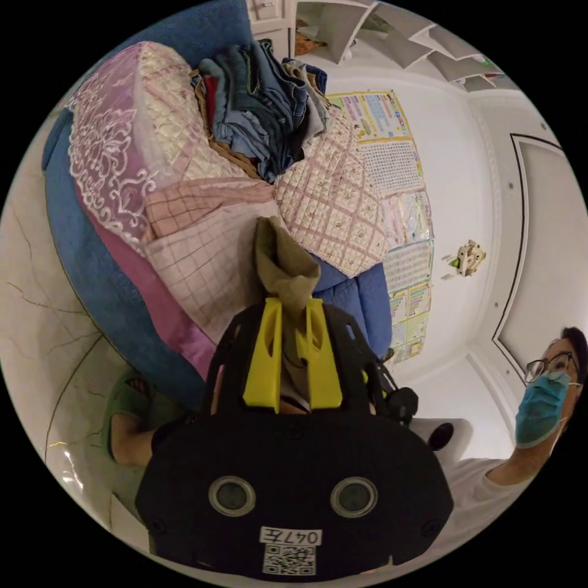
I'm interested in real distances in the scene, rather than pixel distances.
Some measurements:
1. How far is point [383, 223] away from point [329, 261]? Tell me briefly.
I'd say 0.73m.
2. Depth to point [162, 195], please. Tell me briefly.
0.22m from the camera.
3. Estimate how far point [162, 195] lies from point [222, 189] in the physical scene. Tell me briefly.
Estimated: 0.23m.
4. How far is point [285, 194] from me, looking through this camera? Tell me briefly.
Roughly 1.12m.
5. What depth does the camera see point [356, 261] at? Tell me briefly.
I'd say 1.55m.
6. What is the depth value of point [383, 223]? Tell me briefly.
Close to 1.51m.
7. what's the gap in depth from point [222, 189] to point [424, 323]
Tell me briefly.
About 2.69m further away.
